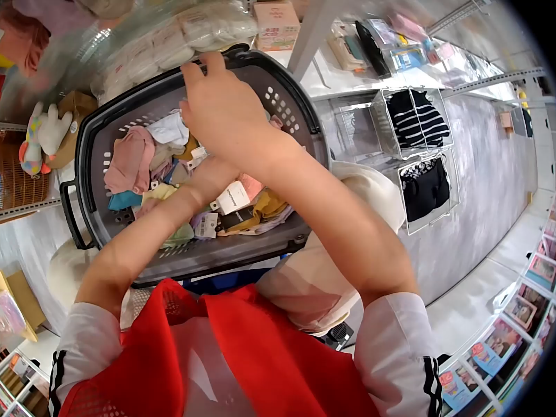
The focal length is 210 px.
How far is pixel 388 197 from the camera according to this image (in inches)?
9.72

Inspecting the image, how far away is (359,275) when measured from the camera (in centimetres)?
20.0

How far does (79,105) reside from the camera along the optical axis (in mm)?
375

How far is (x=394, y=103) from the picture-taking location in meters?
0.609

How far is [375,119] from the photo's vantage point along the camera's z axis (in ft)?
2.247

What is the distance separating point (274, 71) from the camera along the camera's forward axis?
0.314m

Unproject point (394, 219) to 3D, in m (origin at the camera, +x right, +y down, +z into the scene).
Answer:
(0.150, 0.014, 0.246)

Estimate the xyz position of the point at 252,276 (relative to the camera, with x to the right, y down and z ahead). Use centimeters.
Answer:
(-6.0, 16.8, 50.8)

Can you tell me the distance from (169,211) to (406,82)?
0.847m

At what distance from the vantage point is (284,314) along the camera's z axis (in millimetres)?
332

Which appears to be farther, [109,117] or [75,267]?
[109,117]

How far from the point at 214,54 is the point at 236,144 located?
11.8 cm

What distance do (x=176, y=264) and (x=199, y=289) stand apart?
0.154m

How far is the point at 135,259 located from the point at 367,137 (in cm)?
79.4

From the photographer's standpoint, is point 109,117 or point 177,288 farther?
point 109,117

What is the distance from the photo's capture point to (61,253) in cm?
25.0

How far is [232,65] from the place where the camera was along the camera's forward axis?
30.8cm

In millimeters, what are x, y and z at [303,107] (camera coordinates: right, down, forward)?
(48, -169, 331)

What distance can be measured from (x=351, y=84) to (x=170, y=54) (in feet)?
1.739

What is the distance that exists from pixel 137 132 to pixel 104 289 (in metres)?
0.322
